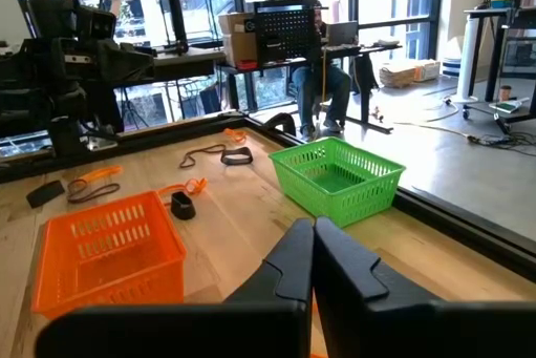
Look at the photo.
direction to move the orange basket located at <113, 252> to reach the green basket located at <337, 179>, left or right: right
Along the image's vertical axis, the green basket located at <337, 179> is displaced from the orange basket located at <113, 252> in this direction: up.
